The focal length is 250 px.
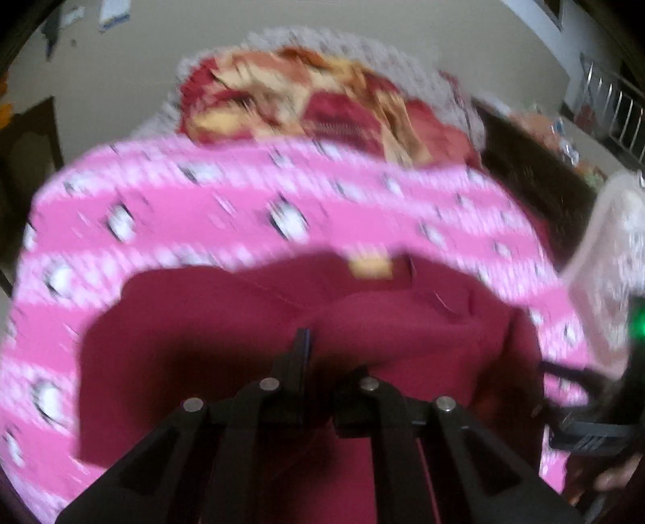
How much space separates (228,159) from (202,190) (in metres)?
0.10

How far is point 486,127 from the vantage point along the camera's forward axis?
34.22 inches

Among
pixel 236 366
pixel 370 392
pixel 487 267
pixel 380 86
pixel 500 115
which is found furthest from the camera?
pixel 500 115

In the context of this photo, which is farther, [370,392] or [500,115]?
[500,115]

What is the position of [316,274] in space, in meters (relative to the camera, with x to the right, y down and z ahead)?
(-0.003, 0.004, 0.239)

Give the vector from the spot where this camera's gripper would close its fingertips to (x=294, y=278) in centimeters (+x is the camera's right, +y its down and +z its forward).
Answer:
(-2.2, -2.7, 10.2)

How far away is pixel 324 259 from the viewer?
0.25 meters

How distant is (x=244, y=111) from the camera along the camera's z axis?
423 millimetres

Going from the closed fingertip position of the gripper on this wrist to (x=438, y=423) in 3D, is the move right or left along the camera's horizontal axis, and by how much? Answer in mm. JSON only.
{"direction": "right", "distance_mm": 36}

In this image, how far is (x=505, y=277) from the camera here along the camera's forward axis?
33.0 cm

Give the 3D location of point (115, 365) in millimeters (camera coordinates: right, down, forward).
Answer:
(-112, 52, 94)

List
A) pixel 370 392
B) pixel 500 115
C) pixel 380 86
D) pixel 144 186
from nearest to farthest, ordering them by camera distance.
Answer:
pixel 370 392
pixel 144 186
pixel 380 86
pixel 500 115

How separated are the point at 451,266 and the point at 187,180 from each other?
0.33 meters

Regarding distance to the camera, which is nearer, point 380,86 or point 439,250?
point 439,250

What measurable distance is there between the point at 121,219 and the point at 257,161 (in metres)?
0.20

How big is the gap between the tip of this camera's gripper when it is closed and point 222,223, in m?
0.16

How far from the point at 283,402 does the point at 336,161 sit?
39.3 cm

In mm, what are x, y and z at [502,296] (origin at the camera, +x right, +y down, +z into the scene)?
(295, 43, 317)

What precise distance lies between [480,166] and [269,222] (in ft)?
3.25

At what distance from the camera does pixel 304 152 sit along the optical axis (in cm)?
37.3

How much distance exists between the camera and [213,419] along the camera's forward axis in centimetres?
6.3

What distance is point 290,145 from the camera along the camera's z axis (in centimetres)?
37.4

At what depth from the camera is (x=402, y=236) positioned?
0.28 m

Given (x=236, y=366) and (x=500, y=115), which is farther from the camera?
(x=500, y=115)

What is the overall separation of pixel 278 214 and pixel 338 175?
149 mm

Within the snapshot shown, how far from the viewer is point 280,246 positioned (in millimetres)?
251

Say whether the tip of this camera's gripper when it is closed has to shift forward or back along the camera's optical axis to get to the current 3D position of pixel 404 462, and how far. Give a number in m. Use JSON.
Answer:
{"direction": "back", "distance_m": 0.087}
